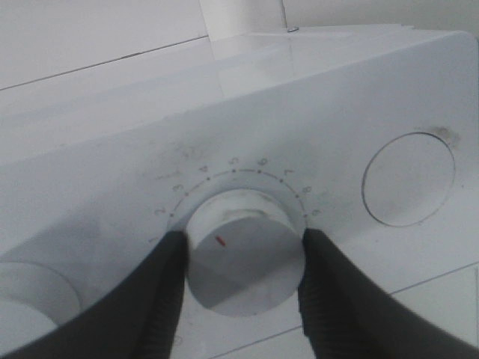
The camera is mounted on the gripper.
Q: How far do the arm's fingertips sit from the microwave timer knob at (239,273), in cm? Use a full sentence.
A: The distance from the fingertips to the microwave timer knob at (239,273) is 1.0 cm.
